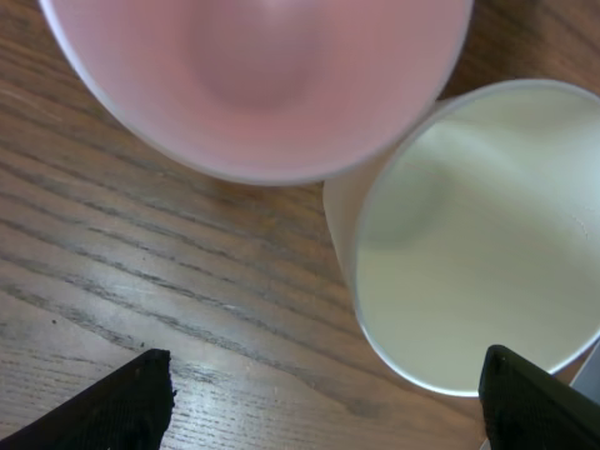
What distance is the spot at pixel [480, 409] from the camera at? Round it.
approximately 22 cm

Measure the spot at pixel [111, 210] to the spot at pixel [443, 400], straight line. Round it.
approximately 18 cm

The spot at pixel [414, 93]: less than 4 cm from camera? (yes/no)
no

How far is the spot at pixel [443, 400] from where the picture was taken? Round it.
approximately 21 cm

Determine the distance from the spot at pixel [480, 409] to the spot at pixel [414, 93]. Round it.
approximately 20 cm

Is it the spot at pixel [3, 180] or the spot at pixel [189, 431] that's farther from the camera?
the spot at pixel [189, 431]

How far is the spot at pixel [189, 431] located from the spot at pixel [78, 181]? Round it.
approximately 12 cm

Need depth of the spot at pixel [111, 210] from the camera. Round it.
approximately 16 cm

